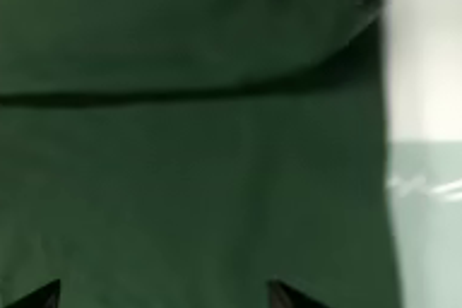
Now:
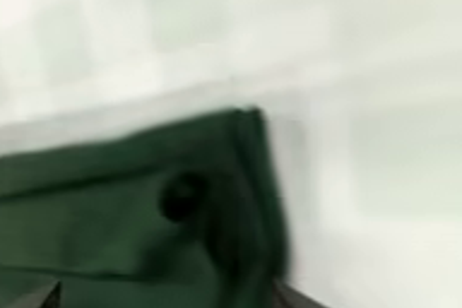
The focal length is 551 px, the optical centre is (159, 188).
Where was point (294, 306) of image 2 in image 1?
on the gripper
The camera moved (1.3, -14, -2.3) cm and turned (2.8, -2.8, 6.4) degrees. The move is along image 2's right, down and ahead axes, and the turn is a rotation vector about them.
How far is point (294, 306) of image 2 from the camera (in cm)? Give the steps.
Same point in image 1: it moves with the camera, so can't triangulate
Estimated depth ≈ 16.8 cm
